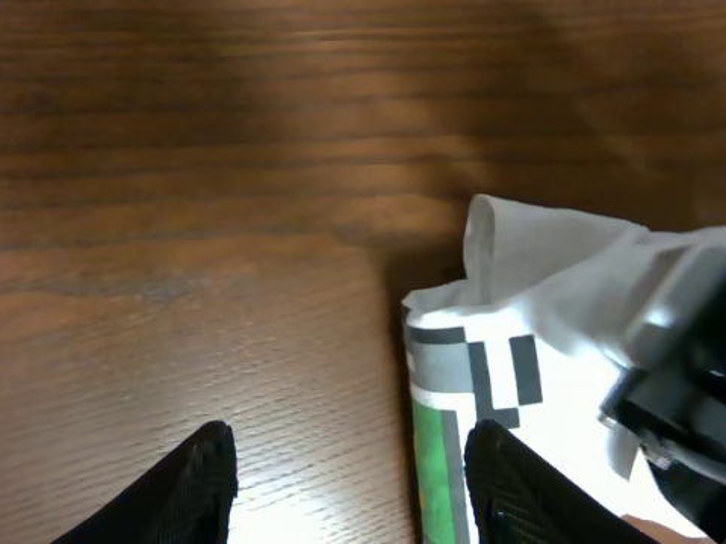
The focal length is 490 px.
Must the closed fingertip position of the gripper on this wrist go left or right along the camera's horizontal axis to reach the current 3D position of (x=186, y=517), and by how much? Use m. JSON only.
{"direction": "left", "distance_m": 0.022}

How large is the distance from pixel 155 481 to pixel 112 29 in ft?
0.56

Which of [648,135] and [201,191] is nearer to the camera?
[201,191]

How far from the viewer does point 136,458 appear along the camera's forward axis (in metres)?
0.18

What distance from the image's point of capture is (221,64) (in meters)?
0.19

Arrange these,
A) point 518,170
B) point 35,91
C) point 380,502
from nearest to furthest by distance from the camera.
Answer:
point 35,91 → point 380,502 → point 518,170

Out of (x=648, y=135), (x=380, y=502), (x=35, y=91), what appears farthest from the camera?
(x=648, y=135)

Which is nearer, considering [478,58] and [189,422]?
[189,422]

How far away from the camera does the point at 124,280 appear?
6.97 inches

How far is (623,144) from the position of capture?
26.3 cm

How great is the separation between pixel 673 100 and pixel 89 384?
0.32m

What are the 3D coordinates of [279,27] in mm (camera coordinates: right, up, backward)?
(-34, 98, -196)

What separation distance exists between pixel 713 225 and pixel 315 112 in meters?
0.24

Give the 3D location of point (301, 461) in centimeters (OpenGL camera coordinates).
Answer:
(-2.5, -7.8, -20.1)

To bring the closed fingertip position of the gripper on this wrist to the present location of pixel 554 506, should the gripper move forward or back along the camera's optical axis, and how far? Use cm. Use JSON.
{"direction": "back", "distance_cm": 3.3}

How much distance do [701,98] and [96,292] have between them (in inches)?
12.93

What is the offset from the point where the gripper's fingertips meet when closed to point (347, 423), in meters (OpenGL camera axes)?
(-0.004, -0.031, -0.113)

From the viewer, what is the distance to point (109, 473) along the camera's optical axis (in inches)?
6.92

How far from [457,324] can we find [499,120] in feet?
0.38

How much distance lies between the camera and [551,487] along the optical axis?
6.6cm

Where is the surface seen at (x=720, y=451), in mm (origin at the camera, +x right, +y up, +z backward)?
(96, -48, -133)

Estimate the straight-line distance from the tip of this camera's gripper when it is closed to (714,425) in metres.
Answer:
0.10

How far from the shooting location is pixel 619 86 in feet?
0.86

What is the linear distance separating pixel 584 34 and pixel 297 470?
253mm

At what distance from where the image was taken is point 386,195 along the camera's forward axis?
0.21 m

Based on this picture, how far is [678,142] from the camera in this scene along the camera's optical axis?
278mm

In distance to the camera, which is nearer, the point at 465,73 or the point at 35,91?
the point at 35,91
